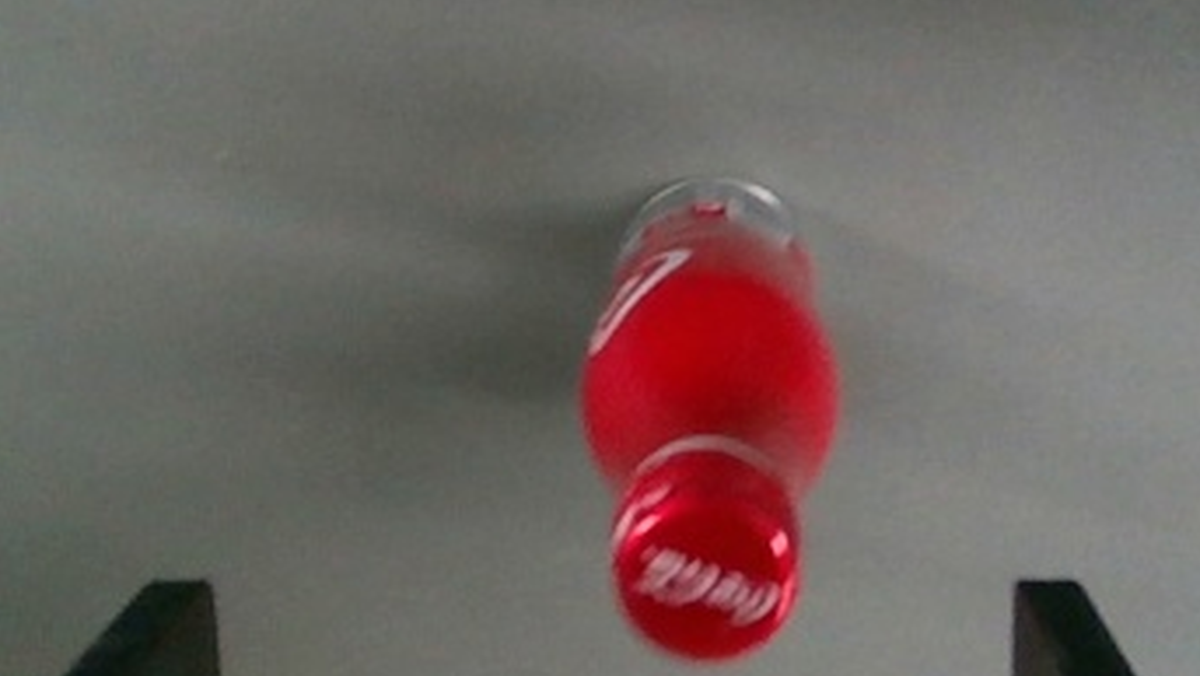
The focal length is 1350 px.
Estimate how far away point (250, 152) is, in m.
0.369
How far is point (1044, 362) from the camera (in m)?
0.376
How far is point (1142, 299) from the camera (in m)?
0.373
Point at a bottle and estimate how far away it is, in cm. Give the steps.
Location: (711, 383)
Edge pixels: (586, 420), (834, 420)
Size in the image = 834 - 586 = 248 px
Real size: about 4.6 cm
Depth = focal length * real size / size in the image = 1350 * 4.6 / 248 = 25.0 cm
